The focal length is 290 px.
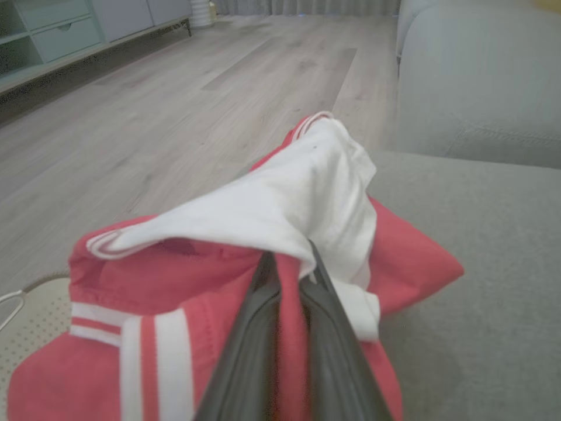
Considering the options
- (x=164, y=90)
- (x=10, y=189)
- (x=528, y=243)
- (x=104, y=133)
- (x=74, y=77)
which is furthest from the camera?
(x=74, y=77)

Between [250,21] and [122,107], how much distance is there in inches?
84.53

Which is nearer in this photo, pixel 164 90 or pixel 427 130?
pixel 427 130

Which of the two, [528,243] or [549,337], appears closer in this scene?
[549,337]

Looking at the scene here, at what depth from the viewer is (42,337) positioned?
48.4 cm

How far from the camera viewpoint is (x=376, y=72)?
1.594m

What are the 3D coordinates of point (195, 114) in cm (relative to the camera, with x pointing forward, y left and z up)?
(129.7, 37.7, 42.4)

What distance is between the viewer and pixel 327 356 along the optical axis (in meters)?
0.061

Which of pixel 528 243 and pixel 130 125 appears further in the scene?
pixel 130 125

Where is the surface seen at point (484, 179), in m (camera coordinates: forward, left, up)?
(0.249, -0.183, 0.028)

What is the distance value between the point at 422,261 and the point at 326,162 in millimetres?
56

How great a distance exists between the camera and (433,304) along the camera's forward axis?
0.158m

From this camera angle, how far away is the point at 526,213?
20.8cm

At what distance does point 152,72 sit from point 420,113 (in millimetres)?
1796

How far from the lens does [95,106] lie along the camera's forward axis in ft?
4.780

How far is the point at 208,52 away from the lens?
2.096 metres

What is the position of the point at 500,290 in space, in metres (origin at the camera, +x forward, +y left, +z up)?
(0.159, -0.130, -0.047)

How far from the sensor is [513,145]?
1.261ft

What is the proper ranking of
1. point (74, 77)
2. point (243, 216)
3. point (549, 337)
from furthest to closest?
point (74, 77)
point (549, 337)
point (243, 216)

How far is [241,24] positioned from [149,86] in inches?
66.38

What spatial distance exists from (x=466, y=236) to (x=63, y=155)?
1342 millimetres

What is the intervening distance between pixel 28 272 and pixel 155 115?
86.1cm

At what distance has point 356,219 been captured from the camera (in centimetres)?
11.1
